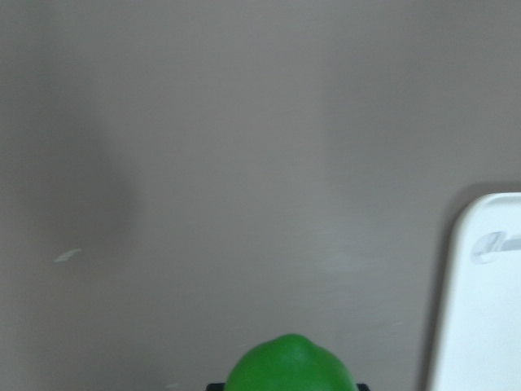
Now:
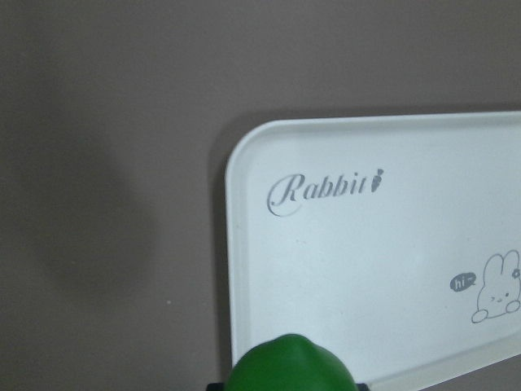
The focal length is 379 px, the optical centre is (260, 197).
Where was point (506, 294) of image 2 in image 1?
out of view
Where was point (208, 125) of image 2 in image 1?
out of view
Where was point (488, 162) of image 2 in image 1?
out of view
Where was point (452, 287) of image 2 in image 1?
out of view
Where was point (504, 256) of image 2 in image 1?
out of view
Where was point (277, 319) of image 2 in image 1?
out of view
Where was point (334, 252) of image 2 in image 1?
out of view
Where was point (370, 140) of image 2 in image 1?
out of view
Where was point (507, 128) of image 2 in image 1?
out of view
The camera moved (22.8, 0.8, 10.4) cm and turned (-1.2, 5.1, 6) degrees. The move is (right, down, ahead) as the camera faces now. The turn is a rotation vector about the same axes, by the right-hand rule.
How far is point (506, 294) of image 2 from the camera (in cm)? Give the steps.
Match in image 1: out of view, so can't triangulate
Estimated depth ≈ 32.3 cm
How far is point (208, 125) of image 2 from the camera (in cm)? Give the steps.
Match in image 1: out of view, so can't triangulate
Estimated depth ≈ 20.9 cm
